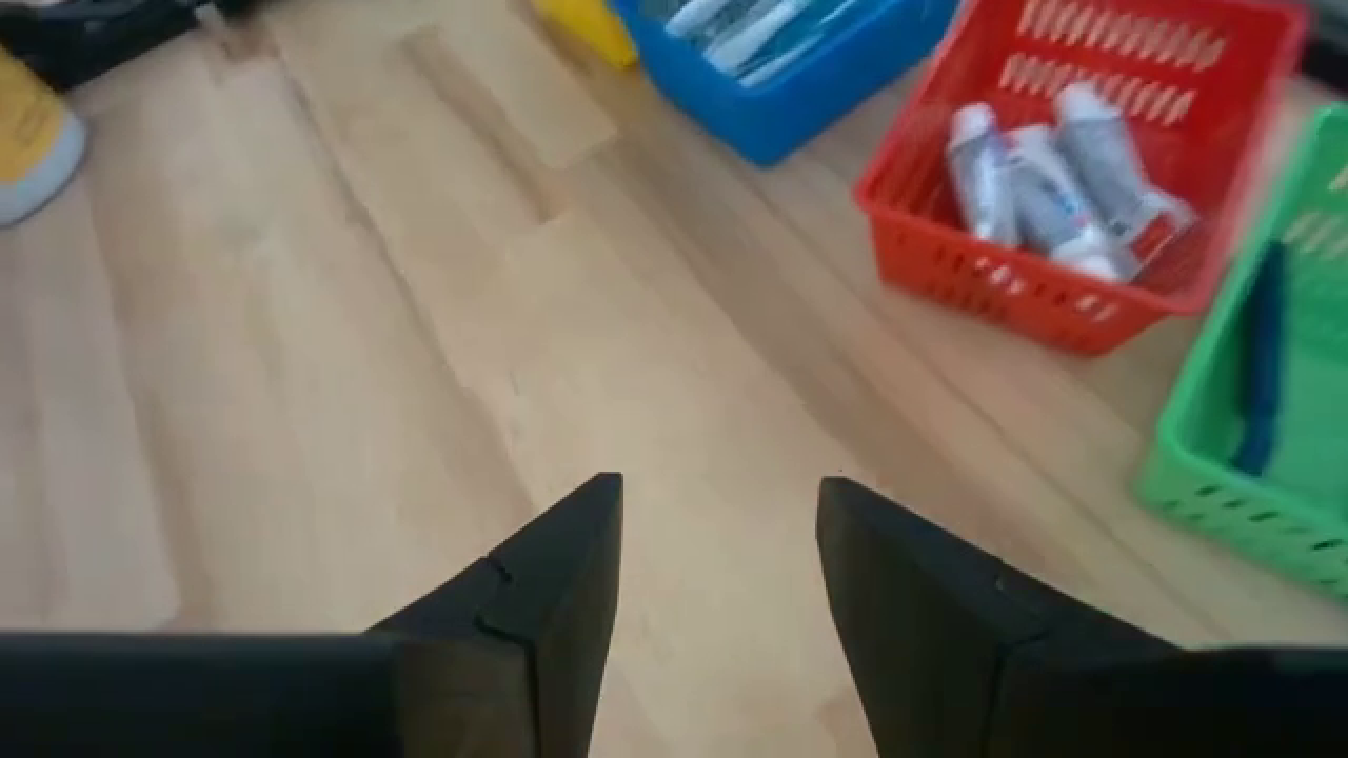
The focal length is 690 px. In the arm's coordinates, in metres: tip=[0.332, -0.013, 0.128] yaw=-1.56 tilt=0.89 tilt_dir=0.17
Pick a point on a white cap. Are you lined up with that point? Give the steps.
White cap: at (1079, 104)
Spot straight below the gripper: (776, 641)
Gap right in the image ≈ 0.145 m
Gap up in the image ≈ 0.212 m
Image right, in the arm's axes = (cos(yaw), sin(yaw)) = (cos(-1.56), sin(-1.56)) = (0.011, -1.000)
Image up, in the arm's axes = (-sin(yaw), cos(yaw)) = (1.000, 0.011)
Move = gap right · image right + gap up · image up = 0.145 · (0.011, -1.000) + 0.212 · (1.000, 0.011) = (0.214, -0.143) m
Goal = tip + move = (0.332, -0.013) + (0.214, -0.143) = (0.546, -0.156) m
Length of the move = √(0.214² + (-0.143)²) = 0.257 m
Lined up (within 0.02 m)? 0.257 ≥ 0.02, so no
